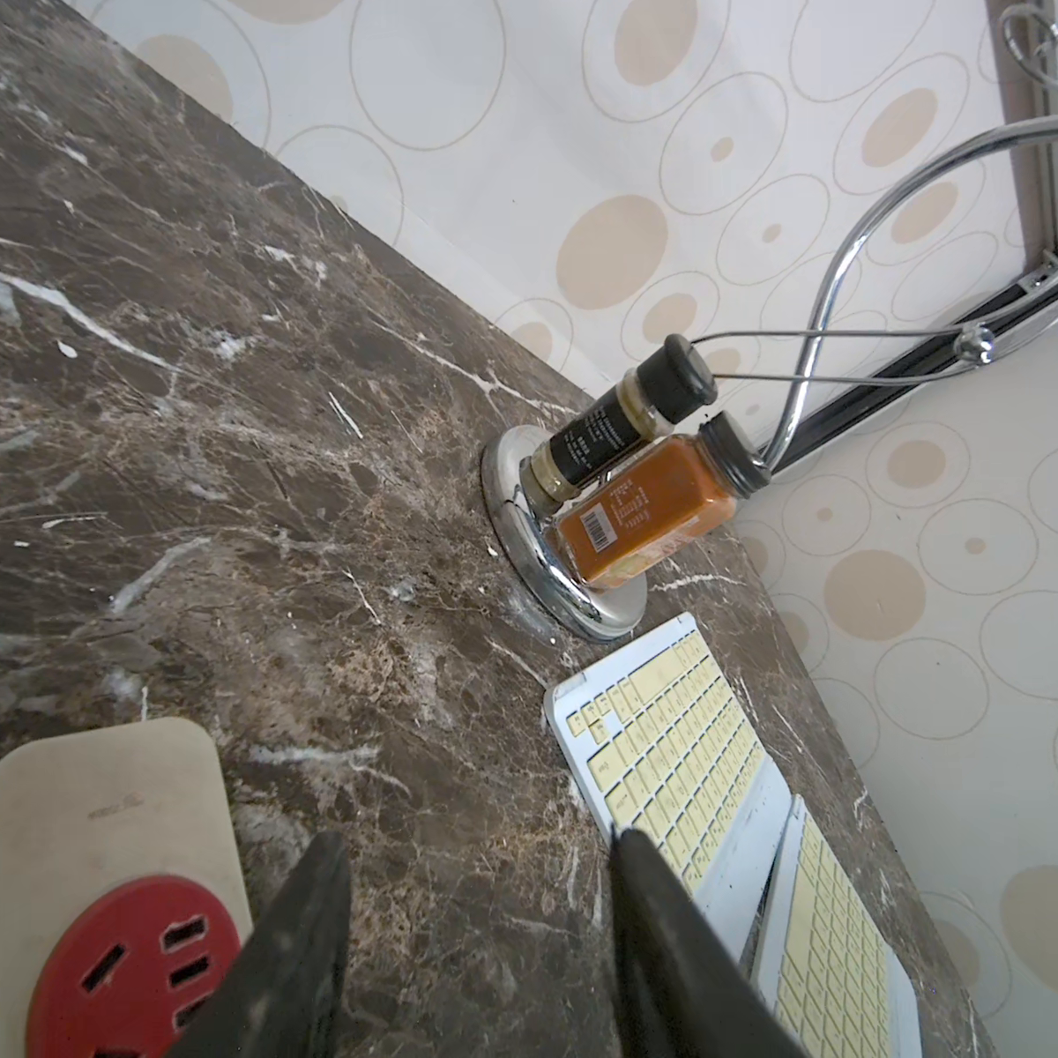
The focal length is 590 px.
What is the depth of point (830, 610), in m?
0.751
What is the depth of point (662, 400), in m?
0.311
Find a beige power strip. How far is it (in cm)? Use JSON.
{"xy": [97, 809], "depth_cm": 11.9}
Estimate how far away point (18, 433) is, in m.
0.175
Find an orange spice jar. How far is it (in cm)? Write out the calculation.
Position in the image: (679, 490)
Edges: (564, 559), (750, 444)
Apparent span = √((750 − 564)² + (559 − 444)²) = 219 px
True span ≈ 10.9 cm
Distance = focal length × true span ÷ apparent span = 590 × 10.9 ÷ 219 = 29.4 cm
